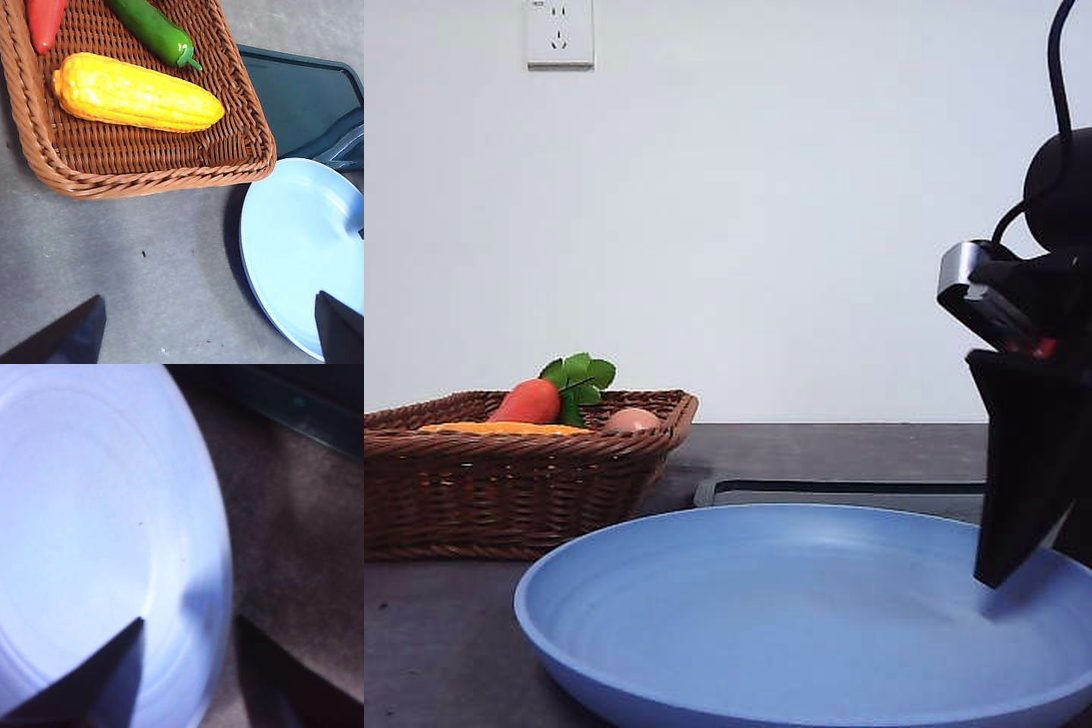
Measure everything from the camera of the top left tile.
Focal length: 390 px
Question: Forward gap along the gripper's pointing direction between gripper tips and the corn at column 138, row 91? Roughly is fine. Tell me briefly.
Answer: Estimated 0.20 meters.

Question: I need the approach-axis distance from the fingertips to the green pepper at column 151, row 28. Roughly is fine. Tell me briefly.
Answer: I'd say 0.28 meters.

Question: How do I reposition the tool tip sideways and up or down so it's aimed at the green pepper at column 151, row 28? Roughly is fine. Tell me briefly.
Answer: Shift it 0.05 meters left and 0.10 meters up.

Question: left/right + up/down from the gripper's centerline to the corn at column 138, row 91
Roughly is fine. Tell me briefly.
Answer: Move the gripper 0.06 meters left and 0.05 meters up.

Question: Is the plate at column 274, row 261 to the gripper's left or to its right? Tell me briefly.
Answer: Right for the plate at column 274, row 261.

